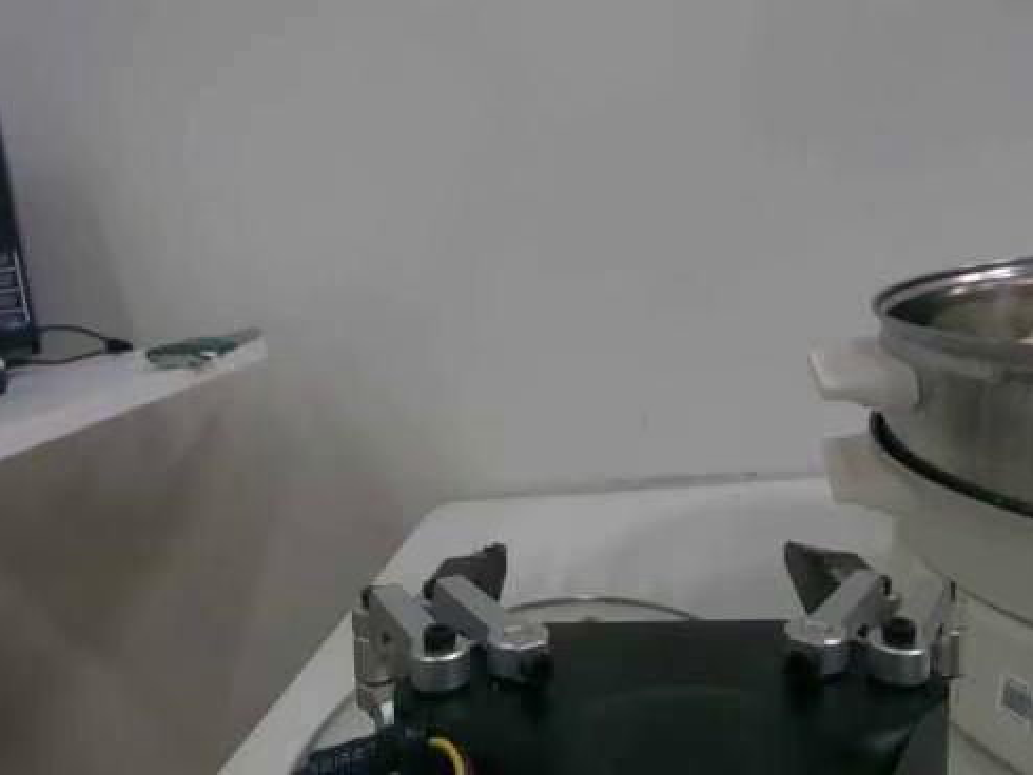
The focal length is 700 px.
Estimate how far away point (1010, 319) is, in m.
0.440
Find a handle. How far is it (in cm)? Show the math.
Pixel: (861, 375)
Endpoints: (812, 373), (913, 373)
Size in pixels = 913 - 812 = 101 px
Actual size ≈ 4.9 cm
Distance = focal length * actual size / size in pixels = 700 * 4.9 / 101 = 34.0 cm
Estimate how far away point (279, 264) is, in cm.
71.4
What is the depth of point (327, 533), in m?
0.794
